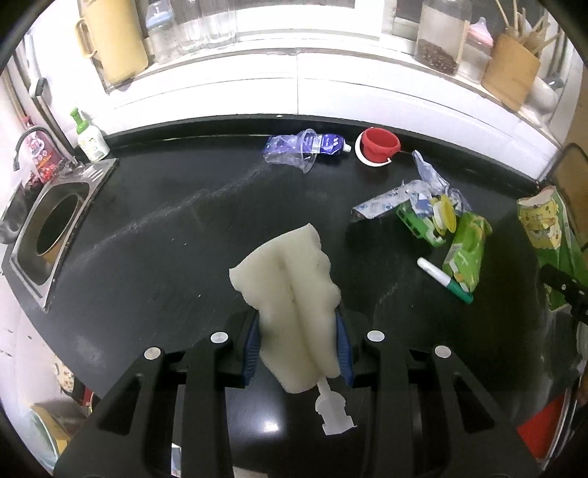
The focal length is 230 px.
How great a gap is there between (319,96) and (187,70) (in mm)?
249

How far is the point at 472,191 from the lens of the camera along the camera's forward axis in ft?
1.089

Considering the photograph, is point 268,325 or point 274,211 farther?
point 274,211

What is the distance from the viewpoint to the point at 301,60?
275 mm

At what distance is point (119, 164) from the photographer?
397mm

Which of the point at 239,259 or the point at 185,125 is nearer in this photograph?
the point at 239,259

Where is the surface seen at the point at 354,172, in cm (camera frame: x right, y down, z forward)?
(9.5, -10.6, 34.6)

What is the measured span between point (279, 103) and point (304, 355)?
0.393 meters

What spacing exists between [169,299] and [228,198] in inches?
6.60

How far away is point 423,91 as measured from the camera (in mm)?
273

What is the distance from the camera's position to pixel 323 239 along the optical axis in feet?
0.936

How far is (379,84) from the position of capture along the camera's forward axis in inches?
11.34

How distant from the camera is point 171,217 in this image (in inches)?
12.19

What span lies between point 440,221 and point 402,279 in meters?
0.096

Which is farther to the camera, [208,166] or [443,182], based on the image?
[208,166]

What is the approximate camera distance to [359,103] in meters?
0.328

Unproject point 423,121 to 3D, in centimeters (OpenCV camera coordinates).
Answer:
(23.4, -21.3, 32.5)

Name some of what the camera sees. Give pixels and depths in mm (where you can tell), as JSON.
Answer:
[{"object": "black counter", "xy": [165, 239], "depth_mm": 289}, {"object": "green-capped marker", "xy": [445, 279], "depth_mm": 238}, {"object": "steel sink", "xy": [51, 228]}, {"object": "windowsill", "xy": [294, 45], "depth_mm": 262}, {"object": "small red bucket", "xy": [378, 145], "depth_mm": 315}, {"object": "purple pouch", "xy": [304, 146], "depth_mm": 352}]
